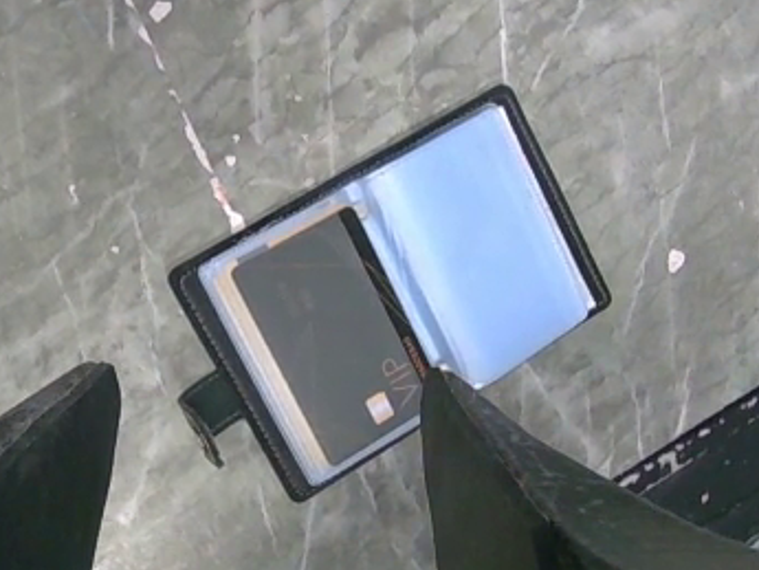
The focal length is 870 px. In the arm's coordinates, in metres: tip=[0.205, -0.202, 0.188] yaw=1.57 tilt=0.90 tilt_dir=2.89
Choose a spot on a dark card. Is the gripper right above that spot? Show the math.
Dark card: pixel (346, 353)
Spot straight below the gripper: (173, 328)
Offset right in the image: about 0.064 m
Offset up in the image: about -0.009 m
Image right, in the arm's axes = (cos(yaw), sin(yaw)) = (cos(1.57), sin(1.57)) = (0.001, 1.000)
Image up, in the arm's axes = (-sin(yaw), cos(yaw)) = (-1.000, 0.001)
Move = offset right * image right + offset up * image up = 0.064 * (0.001, 1.000) + (-0.009) * (-1.000, 0.001) = (0.009, 0.064) m
Goal = tip + move = (0.205, -0.202) + (0.009, 0.064) = (0.214, -0.138) m
Length of the move = sqrt(0.009^2 + 0.064^2) = 0.065 m
Lined up (within 0.02 m)? 0.065 >= 0.02, so no
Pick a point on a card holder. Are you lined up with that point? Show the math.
Card holder: pixel (441, 254)
Spot straight below the gripper: (173, 328)
Offset right in the image: about 0.103 m
Offset up in the image: about 0.028 m
Image right, in the arm's axes = (cos(yaw), sin(yaw)) = (cos(1.57), sin(1.57)) = (0.001, 1.000)
Image up, in the arm's axes = (-sin(yaw), cos(yaw)) = (-1.000, 0.001)
Move = offset right * image right + offset up * image up = 0.103 * (0.001, 1.000) + 0.028 * (-1.000, 0.001) = (-0.028, 0.103) m
Goal = tip + move = (0.205, -0.202) + (-0.028, 0.103) = (0.177, -0.099) m
Length of the move = sqrt((-0.028)^2 + 0.103^2) = 0.107 m
Lined up (within 0.02 m)? 0.107 >= 0.02, so no
